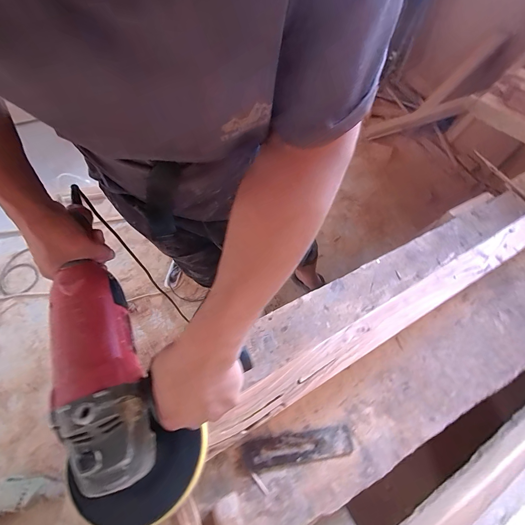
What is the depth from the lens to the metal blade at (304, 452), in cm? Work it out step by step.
Edge pixels: (242, 458), (351, 435)
Physical size parallel to the image plane ~ 17.3 cm
Size in pixels = sqrt((351 - 242)**2 + (458 - 435)**2) = 111 px
Focal length ~ 280 px
Depth = focal length * physical size / size in pixels = 280 * 17.3 / 111 = 43.6 cm
